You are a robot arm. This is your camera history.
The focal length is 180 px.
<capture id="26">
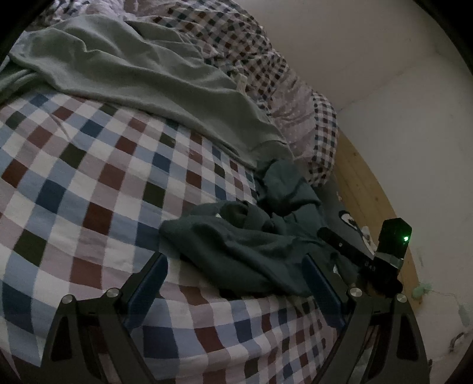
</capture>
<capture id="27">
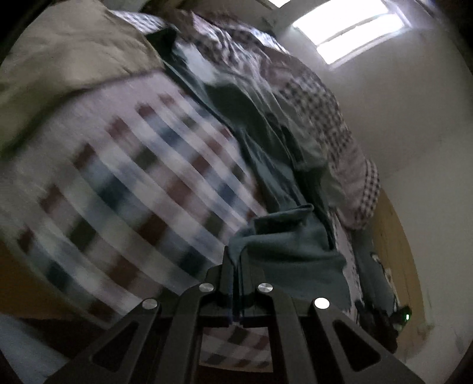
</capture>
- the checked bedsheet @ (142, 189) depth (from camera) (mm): 159
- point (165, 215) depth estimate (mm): 168
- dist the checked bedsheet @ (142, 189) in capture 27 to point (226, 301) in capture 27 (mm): 133
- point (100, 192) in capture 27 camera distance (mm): 132
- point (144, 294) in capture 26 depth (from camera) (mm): 79
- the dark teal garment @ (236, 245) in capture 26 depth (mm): 196
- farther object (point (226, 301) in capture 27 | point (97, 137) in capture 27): point (97, 137) in capture 27
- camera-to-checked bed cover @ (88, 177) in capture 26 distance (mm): 127
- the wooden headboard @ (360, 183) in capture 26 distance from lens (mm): 904
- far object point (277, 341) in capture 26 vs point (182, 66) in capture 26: point (182, 66) in capture 26
